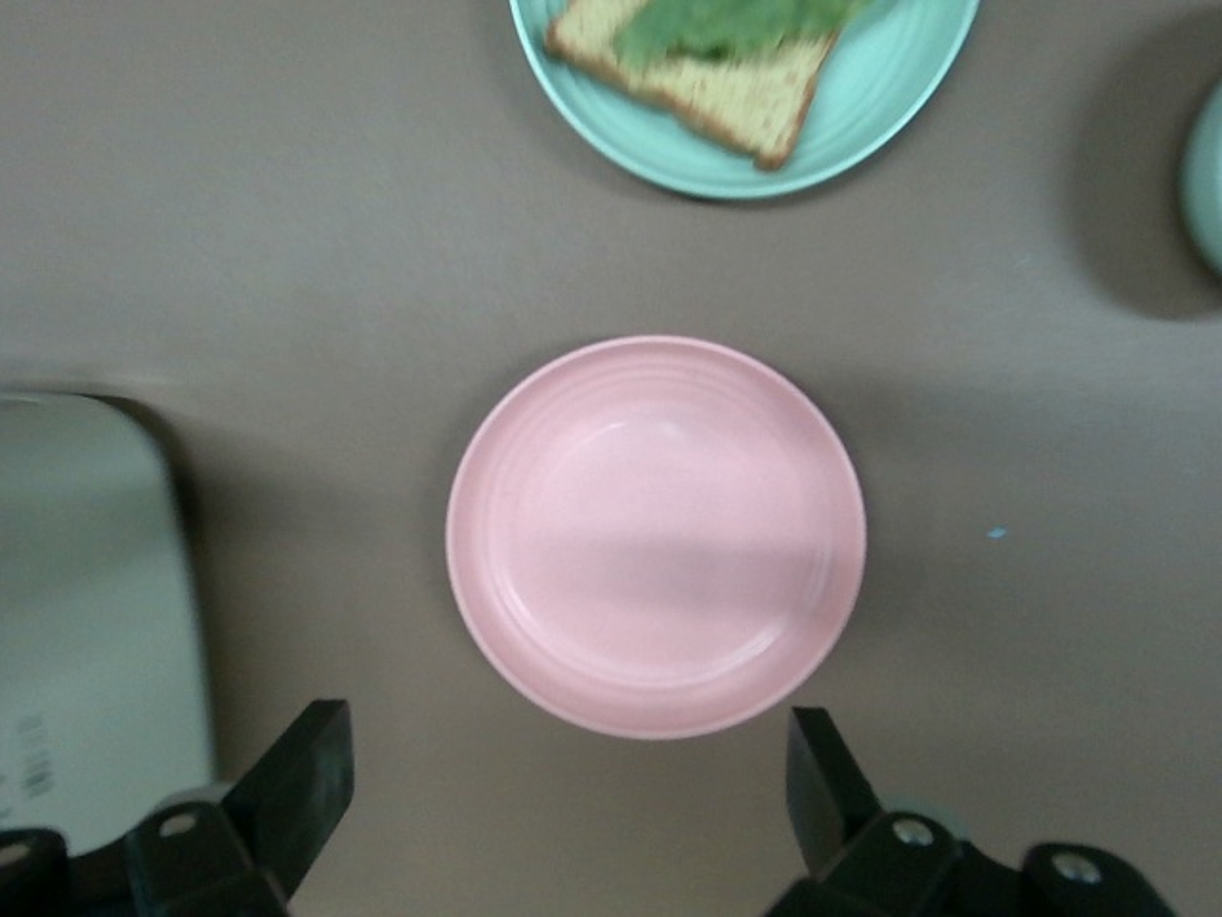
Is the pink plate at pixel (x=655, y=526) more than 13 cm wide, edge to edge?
Yes.

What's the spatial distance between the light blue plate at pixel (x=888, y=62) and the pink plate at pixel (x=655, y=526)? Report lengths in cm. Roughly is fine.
Estimated: 24 cm.

